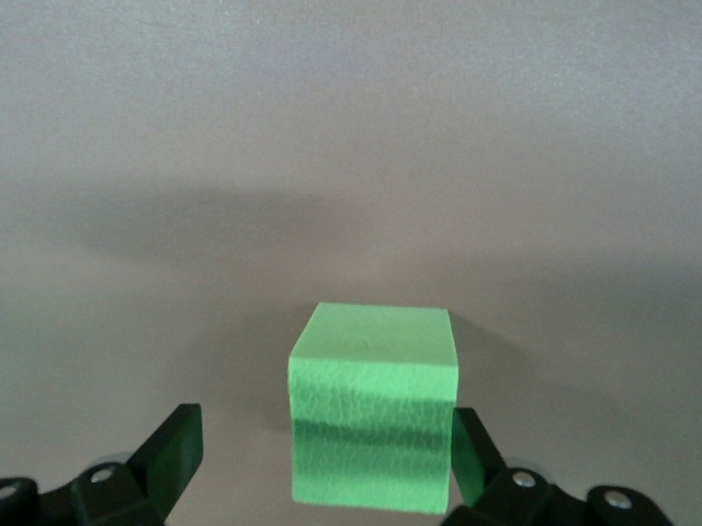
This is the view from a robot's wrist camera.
Q1. What's the green block at column 374, row 369's width? Answer in cm. A rough figure will do.
A1. Approximately 5 centimeters

Q2. How much does the green block at column 374, row 369 measure along its longest side? Answer in cm. A rough figure will do.
A2. Approximately 8 centimeters

Q3. What's the z-distance of the green block at column 374, row 369 from the camera? Answer in cm. A rough figure will do.
A3. Approximately 14 centimeters

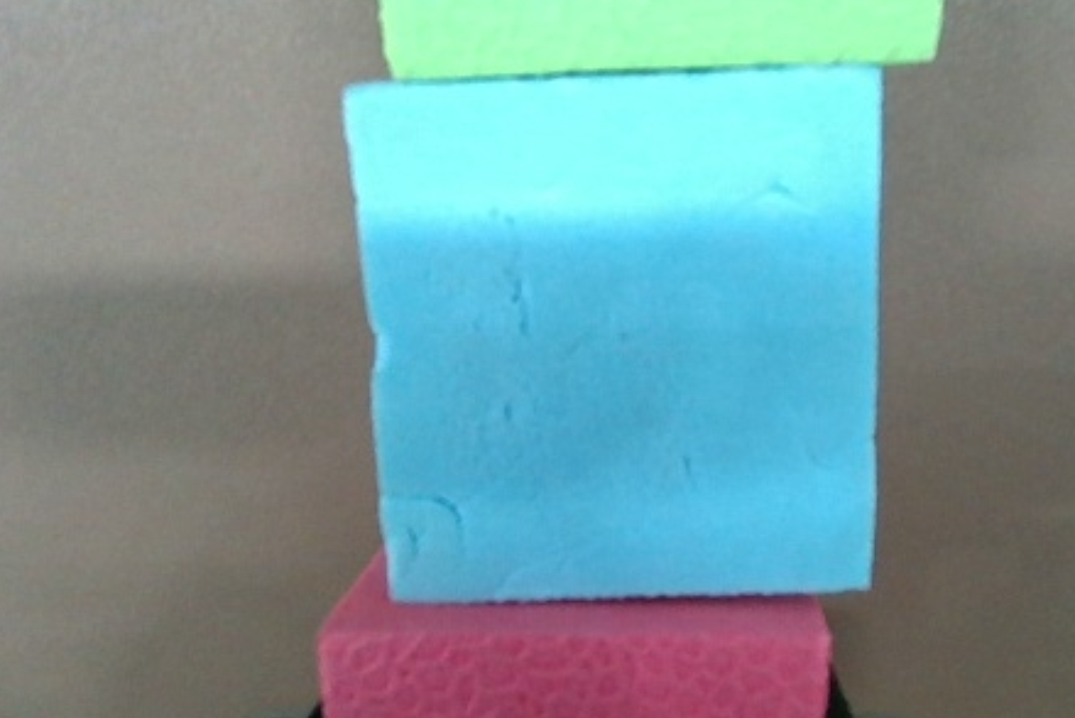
Q4. What's the light blue block at column 620, row 270's width? Answer in cm. A rough figure will do.
A4. Approximately 6 centimeters

Q5. What's the z-distance of the light blue block at column 620, row 270 from the camera? Answer in cm. A rough figure will do.
A5. Approximately 10 centimeters

